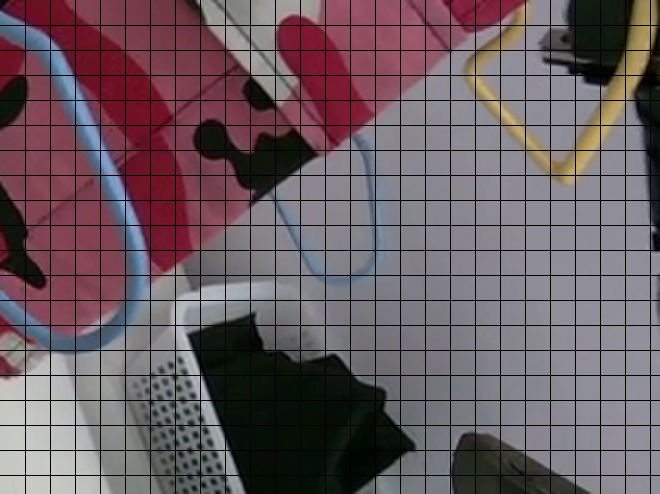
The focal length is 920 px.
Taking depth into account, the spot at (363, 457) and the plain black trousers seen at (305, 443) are 15.6 cm apart.
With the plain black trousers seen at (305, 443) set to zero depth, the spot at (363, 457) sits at 14.0 cm.
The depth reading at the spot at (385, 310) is 94.9 cm.
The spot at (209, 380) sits 80.6 cm from the camera.
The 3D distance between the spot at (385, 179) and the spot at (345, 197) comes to 4.6 cm.
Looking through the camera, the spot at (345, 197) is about 96.4 cm away.
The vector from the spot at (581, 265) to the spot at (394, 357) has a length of 20.2 cm.
